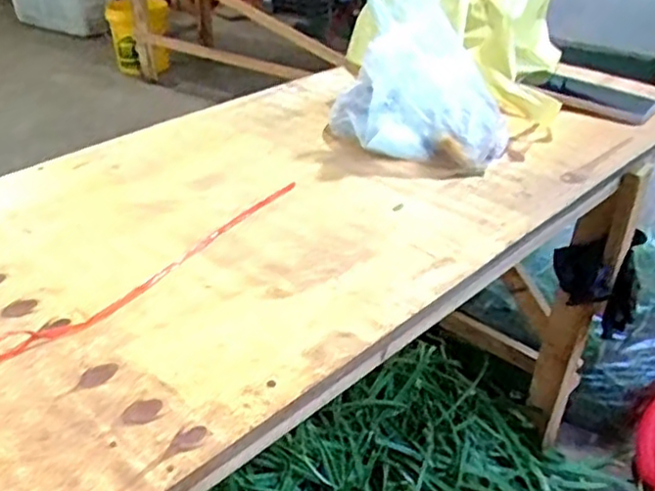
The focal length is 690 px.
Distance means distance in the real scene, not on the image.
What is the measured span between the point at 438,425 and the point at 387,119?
53.8cm

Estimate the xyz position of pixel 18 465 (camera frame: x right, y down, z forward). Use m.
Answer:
(-0.183, 0.129, 0.392)

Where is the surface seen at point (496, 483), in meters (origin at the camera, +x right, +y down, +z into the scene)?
(0.262, 0.368, 1.044)

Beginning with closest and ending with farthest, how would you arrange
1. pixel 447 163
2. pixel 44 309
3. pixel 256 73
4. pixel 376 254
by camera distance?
pixel 44 309 < pixel 376 254 < pixel 447 163 < pixel 256 73

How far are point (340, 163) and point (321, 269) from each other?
0.671ft

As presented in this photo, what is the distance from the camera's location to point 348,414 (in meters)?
1.024

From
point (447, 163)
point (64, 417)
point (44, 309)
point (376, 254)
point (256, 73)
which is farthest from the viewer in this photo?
point (256, 73)

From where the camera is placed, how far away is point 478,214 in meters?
0.654

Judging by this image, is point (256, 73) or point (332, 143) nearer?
point (332, 143)

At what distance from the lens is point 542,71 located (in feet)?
3.143

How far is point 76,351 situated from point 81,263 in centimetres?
12.0

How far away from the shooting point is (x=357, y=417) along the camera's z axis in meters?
1.028

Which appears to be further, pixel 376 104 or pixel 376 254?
pixel 376 104

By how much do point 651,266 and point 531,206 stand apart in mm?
588

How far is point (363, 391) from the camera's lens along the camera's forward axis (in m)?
1.061

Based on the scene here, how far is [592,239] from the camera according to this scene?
2.835ft

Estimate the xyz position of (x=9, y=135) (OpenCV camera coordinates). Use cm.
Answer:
(-100.2, -34.6, 215.9)

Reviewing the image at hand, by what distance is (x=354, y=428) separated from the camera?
1008mm

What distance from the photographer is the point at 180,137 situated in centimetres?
80.3

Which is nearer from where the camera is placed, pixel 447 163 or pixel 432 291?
pixel 432 291

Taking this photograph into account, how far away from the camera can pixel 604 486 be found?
1.111 metres

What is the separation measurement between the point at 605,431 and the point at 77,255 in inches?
38.84

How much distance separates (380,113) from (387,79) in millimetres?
41
